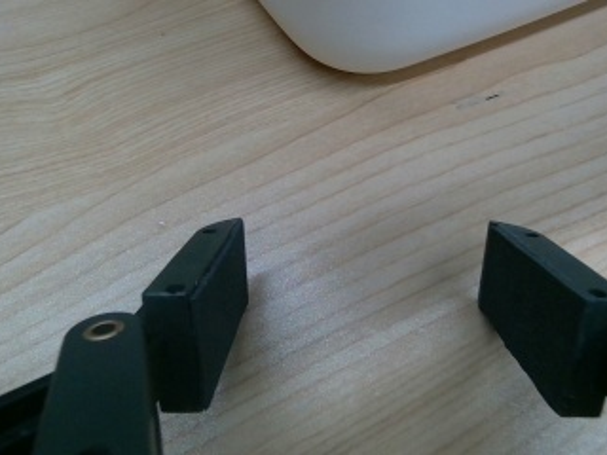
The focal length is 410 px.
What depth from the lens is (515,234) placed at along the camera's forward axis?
81mm

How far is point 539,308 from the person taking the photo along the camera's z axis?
71 millimetres

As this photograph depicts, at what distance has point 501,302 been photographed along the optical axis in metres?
0.082

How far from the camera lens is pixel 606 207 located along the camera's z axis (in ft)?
0.387

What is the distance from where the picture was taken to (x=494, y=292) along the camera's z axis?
86 millimetres

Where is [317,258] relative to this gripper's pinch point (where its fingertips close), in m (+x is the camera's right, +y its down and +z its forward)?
(-0.011, 0.001, 0.001)

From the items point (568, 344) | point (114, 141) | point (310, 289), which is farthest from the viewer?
point (114, 141)

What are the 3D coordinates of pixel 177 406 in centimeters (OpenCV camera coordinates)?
(-2.1, 3.0, 7.1)

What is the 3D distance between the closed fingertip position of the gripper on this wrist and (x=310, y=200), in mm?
23

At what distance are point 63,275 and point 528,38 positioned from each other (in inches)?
7.15

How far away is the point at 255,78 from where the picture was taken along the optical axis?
0.150 meters

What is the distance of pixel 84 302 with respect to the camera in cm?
11.1

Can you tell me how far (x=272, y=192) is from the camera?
0.125 meters

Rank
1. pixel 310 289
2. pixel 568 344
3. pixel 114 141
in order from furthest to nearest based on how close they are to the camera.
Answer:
pixel 114 141 → pixel 310 289 → pixel 568 344

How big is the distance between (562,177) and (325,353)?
9.2 centimetres

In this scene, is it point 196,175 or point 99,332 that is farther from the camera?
point 196,175

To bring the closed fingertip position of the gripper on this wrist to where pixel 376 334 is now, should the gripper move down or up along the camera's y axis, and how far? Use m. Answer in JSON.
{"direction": "down", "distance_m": 0.020}

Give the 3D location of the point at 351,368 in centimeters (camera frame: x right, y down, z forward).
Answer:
(1.2, 3.4, 9.9)

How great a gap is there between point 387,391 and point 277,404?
26 millimetres

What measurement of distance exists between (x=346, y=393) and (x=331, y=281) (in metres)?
0.028

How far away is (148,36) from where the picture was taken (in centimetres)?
16.3

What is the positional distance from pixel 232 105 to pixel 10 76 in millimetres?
83

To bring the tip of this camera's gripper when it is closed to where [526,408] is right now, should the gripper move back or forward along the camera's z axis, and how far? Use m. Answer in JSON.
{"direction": "back", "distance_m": 0.020}

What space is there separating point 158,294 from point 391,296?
6.2 centimetres

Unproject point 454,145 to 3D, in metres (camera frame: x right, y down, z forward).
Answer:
(0.049, -0.027, 0.132)
